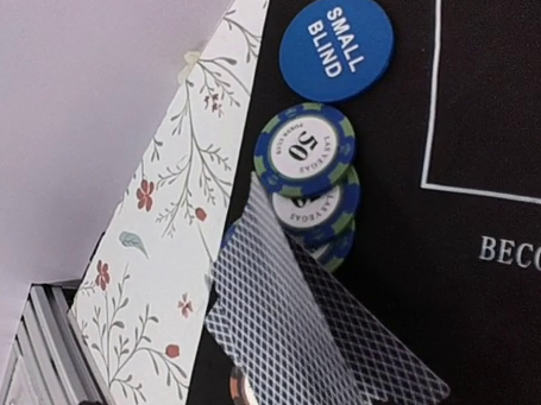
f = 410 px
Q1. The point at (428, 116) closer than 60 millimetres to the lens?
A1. No

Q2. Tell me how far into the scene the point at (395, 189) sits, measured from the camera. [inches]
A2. 5.2 inches

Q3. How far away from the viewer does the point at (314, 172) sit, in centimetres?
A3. 14.4 centimetres

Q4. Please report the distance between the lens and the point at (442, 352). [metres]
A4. 0.114 metres

